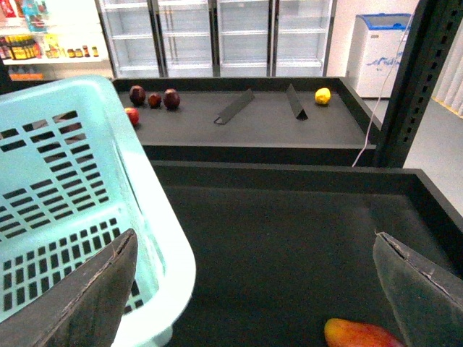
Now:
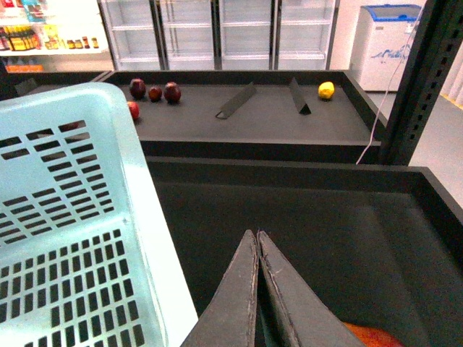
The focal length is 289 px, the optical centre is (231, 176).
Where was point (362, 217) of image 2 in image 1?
[359, 218]
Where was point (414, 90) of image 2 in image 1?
[406, 94]
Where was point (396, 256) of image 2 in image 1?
hidden
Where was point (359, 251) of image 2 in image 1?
[355, 250]
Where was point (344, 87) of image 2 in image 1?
[340, 93]
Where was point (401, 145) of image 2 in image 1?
[396, 148]
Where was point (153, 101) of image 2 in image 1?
[152, 107]
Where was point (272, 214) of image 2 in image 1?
[270, 215]
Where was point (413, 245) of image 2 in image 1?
[408, 244]
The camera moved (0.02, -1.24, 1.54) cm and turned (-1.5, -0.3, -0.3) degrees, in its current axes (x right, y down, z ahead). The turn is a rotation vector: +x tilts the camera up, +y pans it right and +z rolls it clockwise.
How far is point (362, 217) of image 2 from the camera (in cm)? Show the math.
Same point in image 1: (359, 218)
Lens distortion: small
Corrected for the turn = (359, 218) rotated by (1.5, 0.3, 0.3) degrees = (360, 211)
Parallax in y = 211 - 217 = -6 px, too small to triangulate
Depth ≈ 70.2 cm
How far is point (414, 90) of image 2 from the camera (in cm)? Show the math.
Same point in image 1: (406, 94)
Lens distortion: small
Corrected for the turn = (406, 94) rotated by (1.5, 0.3, 0.3) degrees = (410, 86)
Parallax in x = 410 - 414 = -4 px, too small to triangulate
Depth ≈ 67.2 cm
